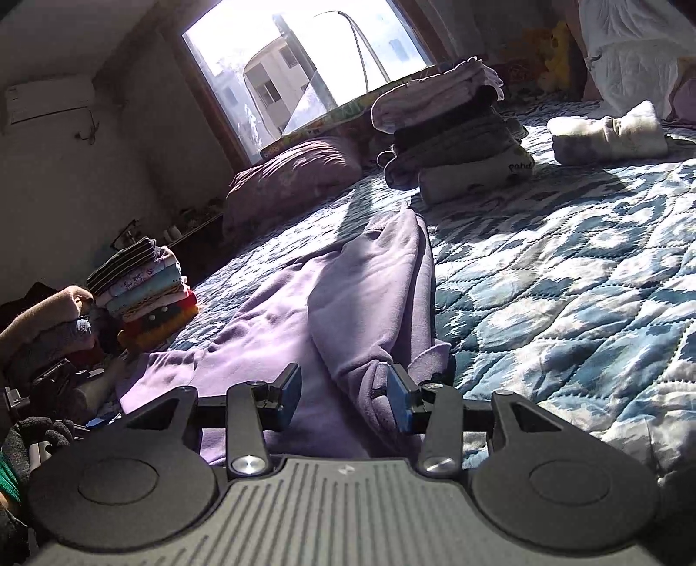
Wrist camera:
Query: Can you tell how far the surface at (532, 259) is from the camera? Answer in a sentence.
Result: The surface at (532, 259) appears at a camera distance of 9.4 inches.
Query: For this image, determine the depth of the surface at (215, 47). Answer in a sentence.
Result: In this image, the depth of the surface at (215, 47) is roughly 64.1 inches.
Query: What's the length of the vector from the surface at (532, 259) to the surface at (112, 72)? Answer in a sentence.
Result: The direct distance between the surface at (532, 259) and the surface at (112, 72) works out to 121.0 inches.
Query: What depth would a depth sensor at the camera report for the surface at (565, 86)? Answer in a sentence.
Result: The camera is separated from the surface at (565, 86) by 42.7 inches.
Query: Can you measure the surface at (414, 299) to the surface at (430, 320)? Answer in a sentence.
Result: Taking depth into account, the surface at (414, 299) and the surface at (430, 320) are 0.9 inches apart.
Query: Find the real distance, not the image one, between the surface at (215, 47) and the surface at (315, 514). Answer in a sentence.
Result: Between the surface at (215, 47) and the surface at (315, 514), the distance is 98.7 inches.
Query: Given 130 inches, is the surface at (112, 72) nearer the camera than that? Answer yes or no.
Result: yes
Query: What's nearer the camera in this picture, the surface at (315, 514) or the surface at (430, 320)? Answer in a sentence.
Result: Looking at the surface at (315, 514) and the surface at (430, 320), the camera sits closer to the surface at (315, 514).
